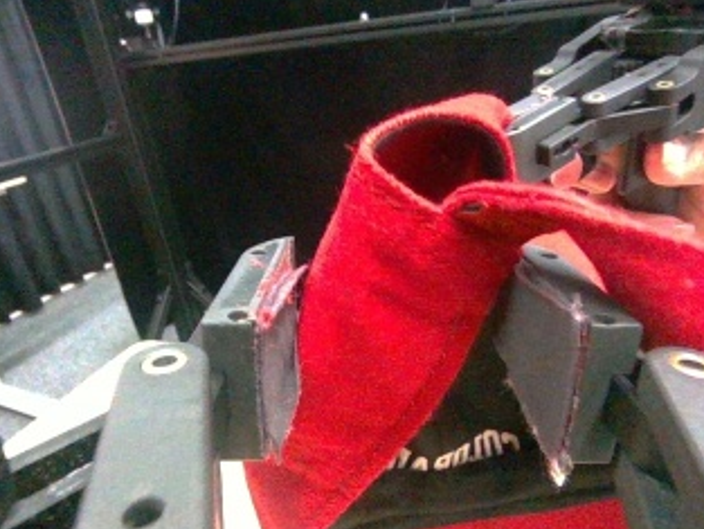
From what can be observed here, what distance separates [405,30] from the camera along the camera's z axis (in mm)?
1016

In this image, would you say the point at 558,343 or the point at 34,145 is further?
the point at 34,145

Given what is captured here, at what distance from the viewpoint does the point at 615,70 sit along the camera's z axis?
0.671ft

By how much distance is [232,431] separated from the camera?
3.06 inches

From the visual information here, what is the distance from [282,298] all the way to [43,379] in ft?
6.557

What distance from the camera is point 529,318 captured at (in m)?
0.090

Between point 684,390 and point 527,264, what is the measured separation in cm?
3.8

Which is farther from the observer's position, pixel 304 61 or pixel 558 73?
pixel 304 61

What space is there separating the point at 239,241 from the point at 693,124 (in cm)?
147.0

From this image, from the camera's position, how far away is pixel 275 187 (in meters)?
1.433

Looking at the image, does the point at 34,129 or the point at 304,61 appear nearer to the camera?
the point at 304,61

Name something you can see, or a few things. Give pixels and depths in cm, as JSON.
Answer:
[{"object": "cap", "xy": [405, 298], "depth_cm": 11.9}]

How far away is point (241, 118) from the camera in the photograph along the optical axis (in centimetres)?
136.1

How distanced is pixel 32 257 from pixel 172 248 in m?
1.130

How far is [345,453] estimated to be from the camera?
13.6 centimetres

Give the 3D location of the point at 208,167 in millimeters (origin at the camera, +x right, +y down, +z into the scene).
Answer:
(-434, -291, 1472)

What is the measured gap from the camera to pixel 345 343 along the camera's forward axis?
0.414 ft

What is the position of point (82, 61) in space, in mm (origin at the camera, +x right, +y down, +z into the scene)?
(-743, -557, 1335)
